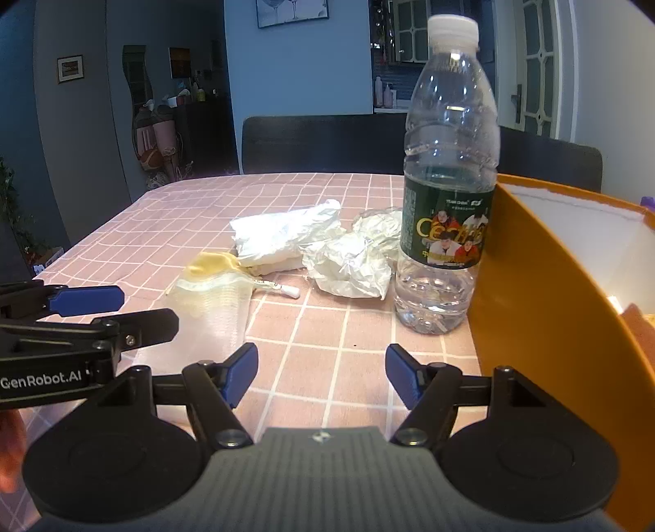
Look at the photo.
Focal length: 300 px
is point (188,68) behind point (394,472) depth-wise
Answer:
Yes
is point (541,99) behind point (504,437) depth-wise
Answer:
Yes
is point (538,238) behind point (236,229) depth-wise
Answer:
No
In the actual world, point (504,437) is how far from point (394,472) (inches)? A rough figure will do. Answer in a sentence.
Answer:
The distance of point (504,437) from point (394,472) is about 1 in.
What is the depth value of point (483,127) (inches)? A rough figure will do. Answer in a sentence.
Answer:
The depth of point (483,127) is 6 in.
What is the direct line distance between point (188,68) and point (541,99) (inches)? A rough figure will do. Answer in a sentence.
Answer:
The actual distance between point (188,68) and point (541,99) is close to 134 in.
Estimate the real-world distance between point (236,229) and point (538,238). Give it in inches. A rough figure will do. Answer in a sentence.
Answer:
The estimated distance from point (538,238) to point (236,229) is 11 in.
